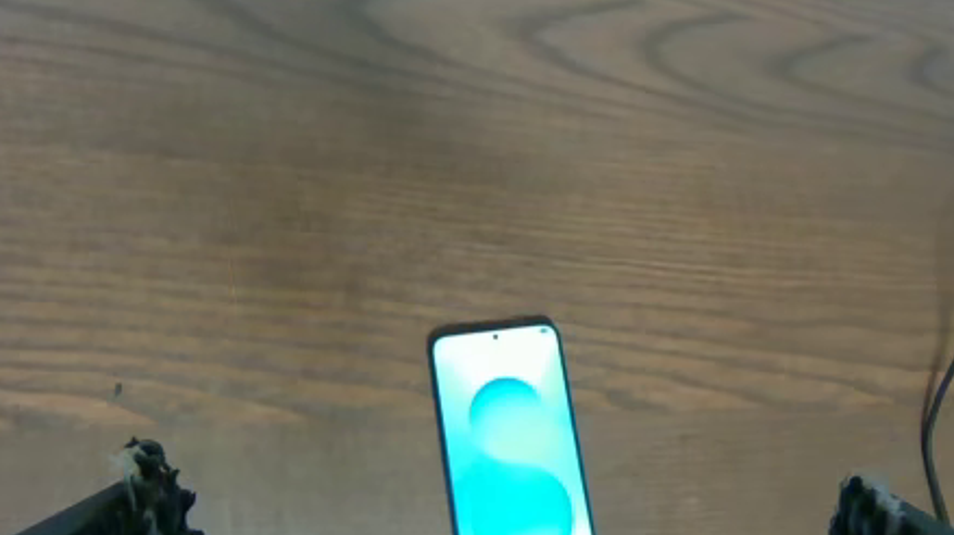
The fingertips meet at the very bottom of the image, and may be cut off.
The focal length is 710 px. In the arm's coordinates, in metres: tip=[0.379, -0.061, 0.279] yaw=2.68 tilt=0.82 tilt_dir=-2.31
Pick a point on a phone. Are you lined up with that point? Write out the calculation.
Phone: pixel (513, 459)
Going straight down, the gripper lands at: (345, 516)
Error right in the image ≈ 0.085 m
Error up in the image ≈ 0.030 m
Image right, in the arm's axes = (cos(yaw), sin(yaw)) = (cos(2.68), sin(2.68)) = (-0.895, 0.445)
Image up, in the arm's axes = (-sin(yaw), cos(yaw)) = (-0.445, -0.895)
Move = error right × image right + error up × image up = 0.085 × (-0.895, 0.445) + 0.030 × (-0.445, -0.895) = (-0.089, 0.011) m
Target = tip + move = (0.379, -0.061) + (-0.089, 0.011) = (0.290, -0.050) m
Length of the move = √((-0.089)² + 0.011²) = 0.090 m
Lined up (within 0.02 m)? 0.090 ≥ 0.02, so no
